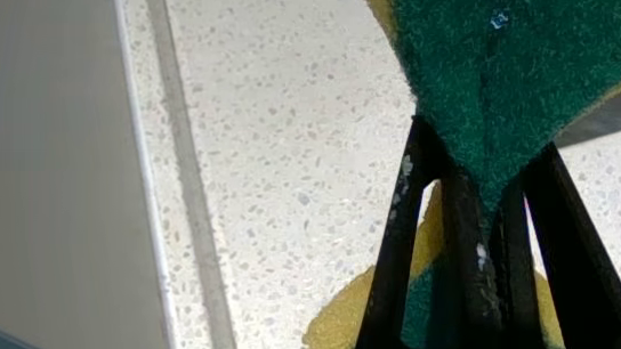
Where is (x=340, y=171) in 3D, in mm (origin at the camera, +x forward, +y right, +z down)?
(334, 14, -1)

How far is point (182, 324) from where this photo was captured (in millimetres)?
291

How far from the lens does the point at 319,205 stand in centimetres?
32.9

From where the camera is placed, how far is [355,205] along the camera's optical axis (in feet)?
1.071

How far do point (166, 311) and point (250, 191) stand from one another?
0.223ft

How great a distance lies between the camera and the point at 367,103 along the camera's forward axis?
13.66 inches

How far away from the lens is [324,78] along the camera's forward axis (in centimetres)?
35.4

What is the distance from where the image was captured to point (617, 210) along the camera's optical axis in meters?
0.317

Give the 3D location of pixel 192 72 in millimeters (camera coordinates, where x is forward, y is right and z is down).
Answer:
(362, -55, -49)

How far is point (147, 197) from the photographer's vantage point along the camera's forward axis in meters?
0.316

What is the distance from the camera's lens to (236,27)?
37.1 cm

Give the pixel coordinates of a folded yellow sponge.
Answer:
(508, 18)
